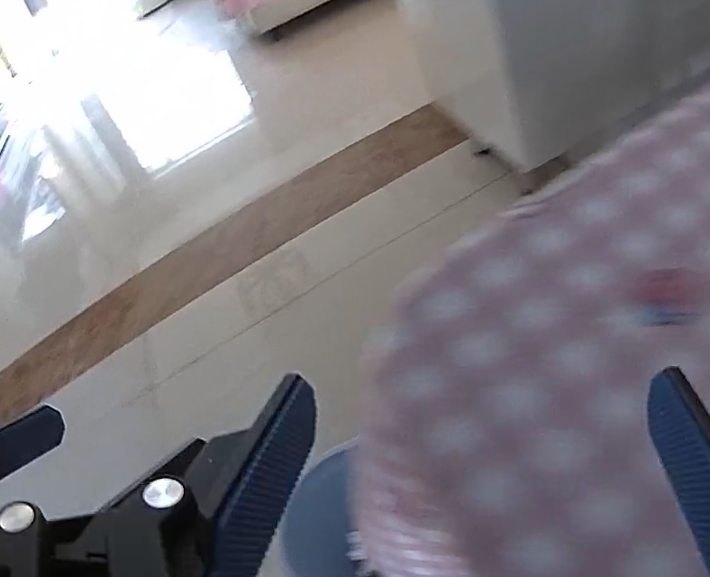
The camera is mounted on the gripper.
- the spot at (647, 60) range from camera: 4 feet
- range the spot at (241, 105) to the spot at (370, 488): 7 feet
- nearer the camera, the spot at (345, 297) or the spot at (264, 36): the spot at (345, 297)
